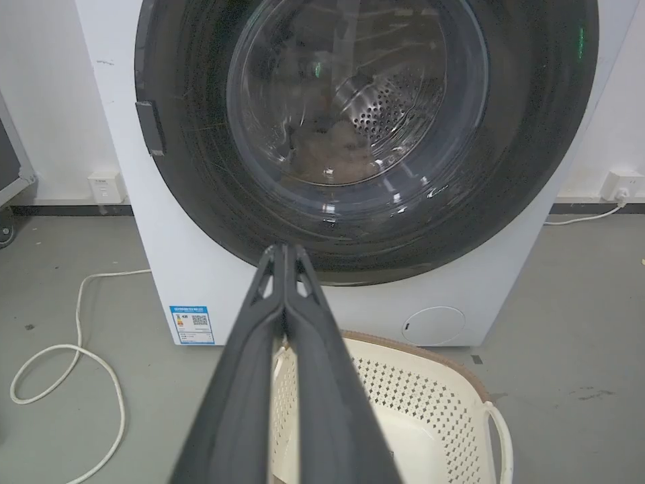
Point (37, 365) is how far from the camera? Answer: Its depth is about 609 mm.
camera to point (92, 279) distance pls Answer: That's 820 mm.
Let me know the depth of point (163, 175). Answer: Maybe 393 mm.
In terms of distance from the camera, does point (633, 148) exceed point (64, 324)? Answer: Yes
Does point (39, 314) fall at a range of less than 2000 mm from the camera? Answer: Yes
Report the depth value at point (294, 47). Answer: It's 373 mm away.
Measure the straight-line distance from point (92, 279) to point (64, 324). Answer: Best guess: 153 mm.
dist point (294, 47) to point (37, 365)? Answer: Just about 768 mm.
